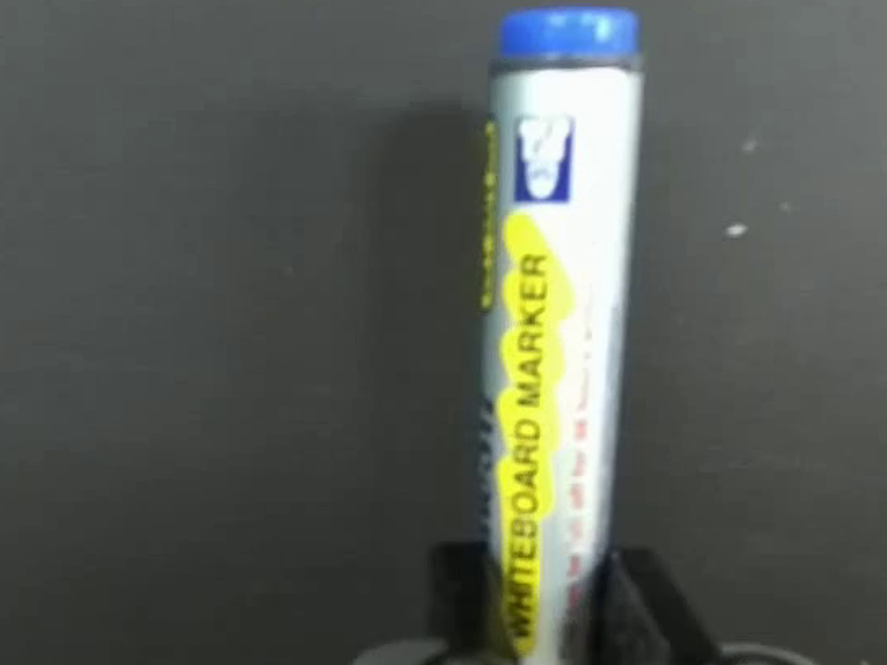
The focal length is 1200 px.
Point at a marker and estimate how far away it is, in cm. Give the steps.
Position in the image: (566, 70)
Edge pixels: (482, 349), (621, 357)
Apparent size = sqrt((621 - 482)^2 + (357 - 349)^2) = 139 px
Physical size ≈ 1.7 cm
Distance from the camera = focal length * physical size / apparent size = 1200 * 1.7 / 139 = 14.7 cm
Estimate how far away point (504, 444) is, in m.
0.155
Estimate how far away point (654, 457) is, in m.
0.204
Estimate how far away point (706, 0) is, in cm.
18.2
